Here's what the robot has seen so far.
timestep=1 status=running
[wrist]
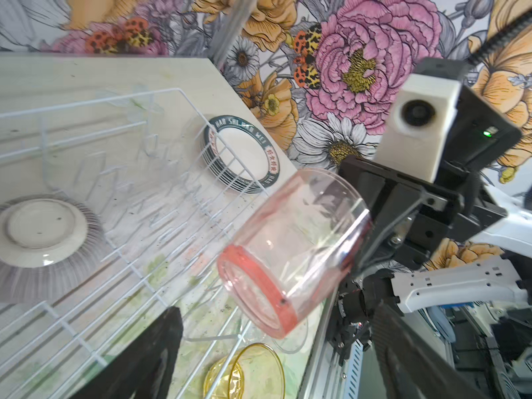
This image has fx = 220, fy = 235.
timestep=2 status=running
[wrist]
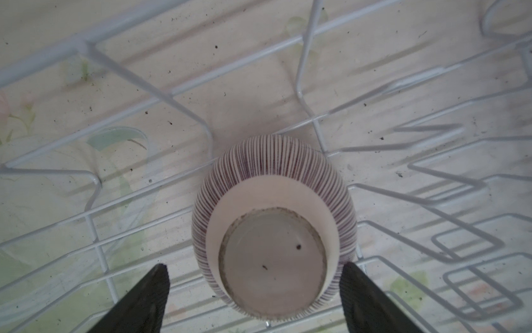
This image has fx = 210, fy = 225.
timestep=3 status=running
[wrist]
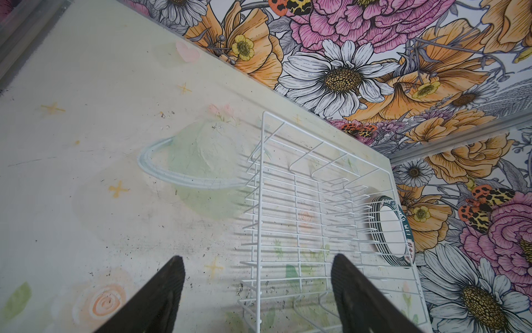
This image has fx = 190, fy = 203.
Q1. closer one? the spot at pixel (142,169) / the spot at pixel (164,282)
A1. The spot at pixel (164,282).

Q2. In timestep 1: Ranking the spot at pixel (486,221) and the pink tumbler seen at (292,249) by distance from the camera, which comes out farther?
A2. The spot at pixel (486,221).

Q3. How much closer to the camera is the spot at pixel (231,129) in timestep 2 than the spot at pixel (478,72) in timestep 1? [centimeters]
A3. 30.1 cm.

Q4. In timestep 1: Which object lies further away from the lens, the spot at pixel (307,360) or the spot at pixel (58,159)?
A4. The spot at pixel (307,360).

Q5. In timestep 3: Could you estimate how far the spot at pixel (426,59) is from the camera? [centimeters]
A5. 46.9 cm.

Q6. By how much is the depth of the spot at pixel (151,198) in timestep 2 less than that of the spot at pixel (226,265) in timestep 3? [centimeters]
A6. 13.6 cm.

